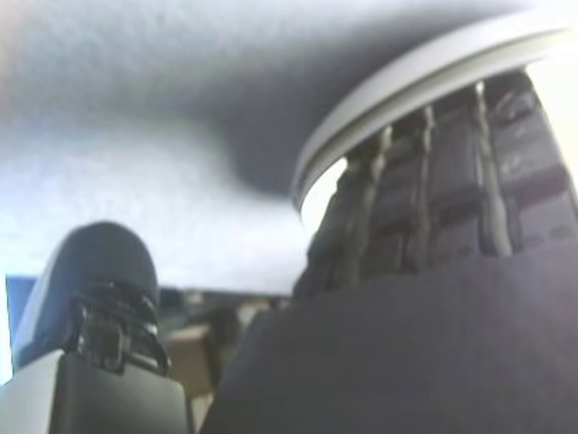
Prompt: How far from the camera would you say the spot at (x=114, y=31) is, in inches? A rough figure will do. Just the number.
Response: 6

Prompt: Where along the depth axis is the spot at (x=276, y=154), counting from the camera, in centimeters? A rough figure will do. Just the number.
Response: 25

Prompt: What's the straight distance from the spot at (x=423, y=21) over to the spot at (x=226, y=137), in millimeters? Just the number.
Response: 100

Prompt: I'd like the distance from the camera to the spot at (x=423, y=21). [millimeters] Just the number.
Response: 175

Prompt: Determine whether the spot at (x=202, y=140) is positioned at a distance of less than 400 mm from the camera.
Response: yep

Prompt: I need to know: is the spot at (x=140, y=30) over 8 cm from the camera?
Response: yep

